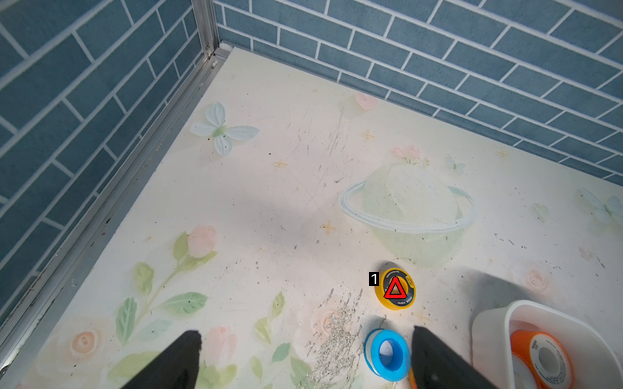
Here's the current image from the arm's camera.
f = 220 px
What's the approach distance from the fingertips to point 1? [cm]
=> Approximately 18.3 centimeters.
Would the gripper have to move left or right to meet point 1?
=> Right.
